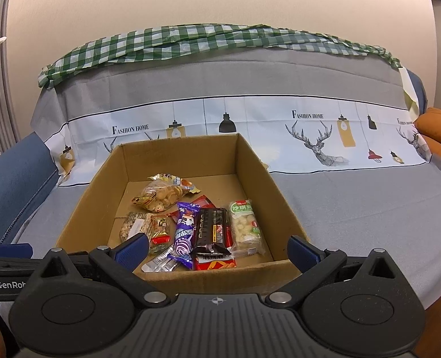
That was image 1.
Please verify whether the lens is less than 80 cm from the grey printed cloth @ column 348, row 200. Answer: Yes
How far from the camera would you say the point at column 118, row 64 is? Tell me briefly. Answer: Roughly 57.8 cm from the viewpoint.
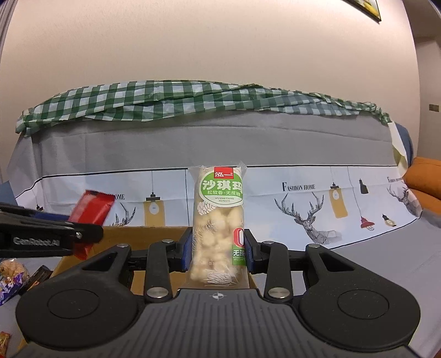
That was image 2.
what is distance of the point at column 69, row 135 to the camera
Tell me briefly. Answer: Somewhere near 50.8 cm.
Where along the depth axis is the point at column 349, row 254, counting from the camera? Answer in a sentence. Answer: That's 46.8 cm.
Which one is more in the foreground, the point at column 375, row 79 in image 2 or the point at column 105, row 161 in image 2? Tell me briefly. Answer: Closer: the point at column 105, row 161 in image 2
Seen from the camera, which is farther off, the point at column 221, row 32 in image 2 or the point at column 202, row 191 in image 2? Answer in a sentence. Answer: My answer is the point at column 221, row 32 in image 2.
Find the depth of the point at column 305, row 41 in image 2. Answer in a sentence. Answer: It's about 73.7 cm away.
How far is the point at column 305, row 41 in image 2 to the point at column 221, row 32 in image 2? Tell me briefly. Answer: About 41.1 cm, straight-line.
